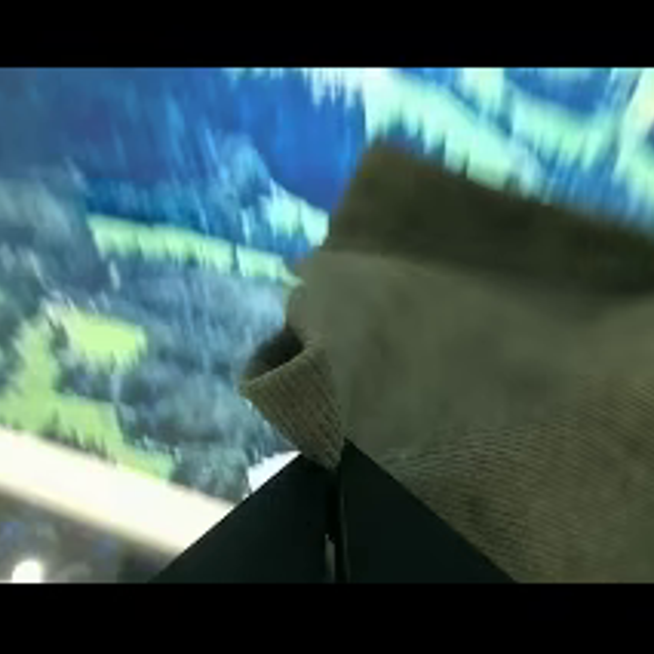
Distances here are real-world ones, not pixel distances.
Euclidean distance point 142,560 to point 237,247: 16.1 centimetres
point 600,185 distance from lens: 31.3 centimetres
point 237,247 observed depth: 34.3 centimetres
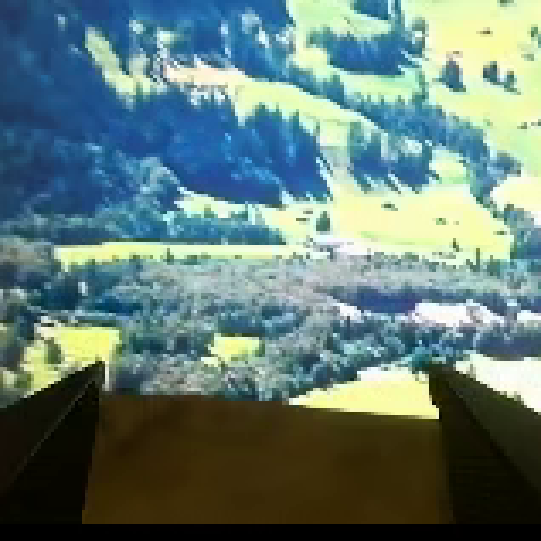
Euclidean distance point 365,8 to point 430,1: 3.6 centimetres
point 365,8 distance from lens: 45.8 centimetres
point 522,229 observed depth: 42.9 centimetres
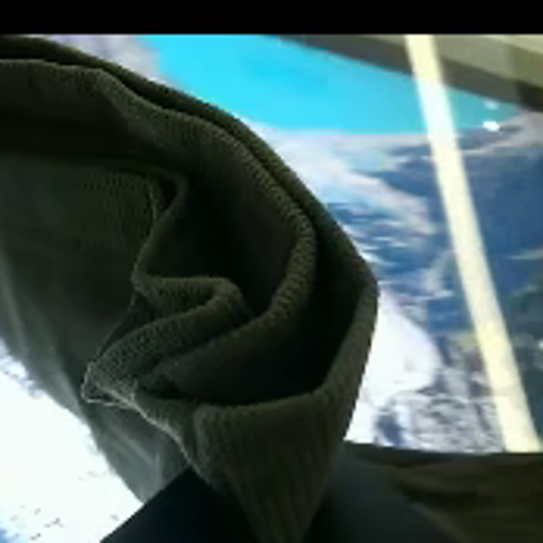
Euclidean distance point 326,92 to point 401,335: 27.0 centimetres
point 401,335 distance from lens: 61.7 centimetres
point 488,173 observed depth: 76.4 centimetres
